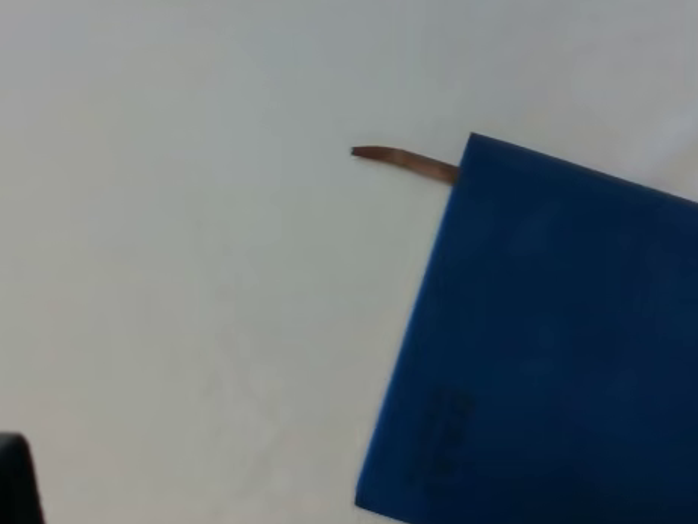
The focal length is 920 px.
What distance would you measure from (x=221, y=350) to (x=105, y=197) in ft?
0.257

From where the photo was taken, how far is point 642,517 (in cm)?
35.4

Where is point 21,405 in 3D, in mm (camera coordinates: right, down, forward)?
(-130, 57, 374)

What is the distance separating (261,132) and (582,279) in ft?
0.471

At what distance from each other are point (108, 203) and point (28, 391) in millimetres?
81

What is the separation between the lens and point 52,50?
38.5cm

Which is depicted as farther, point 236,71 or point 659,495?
point 236,71

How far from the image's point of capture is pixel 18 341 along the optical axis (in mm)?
376

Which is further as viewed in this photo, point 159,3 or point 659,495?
point 159,3

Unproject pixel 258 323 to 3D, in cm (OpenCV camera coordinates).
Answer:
(-3.7, 2.5, 37.5)

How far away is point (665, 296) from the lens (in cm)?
36.1

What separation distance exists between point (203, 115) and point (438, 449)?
0.542 feet

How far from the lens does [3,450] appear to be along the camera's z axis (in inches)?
4.55

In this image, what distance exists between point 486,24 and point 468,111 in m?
0.038

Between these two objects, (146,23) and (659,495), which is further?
(146,23)

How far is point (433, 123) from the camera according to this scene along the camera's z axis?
0.381 meters

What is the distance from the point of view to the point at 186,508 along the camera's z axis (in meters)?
0.370

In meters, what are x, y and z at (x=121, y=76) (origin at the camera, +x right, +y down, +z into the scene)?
(-0.093, -0.076, 0.384)

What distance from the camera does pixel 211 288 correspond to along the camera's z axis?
0.376m

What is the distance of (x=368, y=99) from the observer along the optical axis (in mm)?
382

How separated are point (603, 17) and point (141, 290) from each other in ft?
0.730
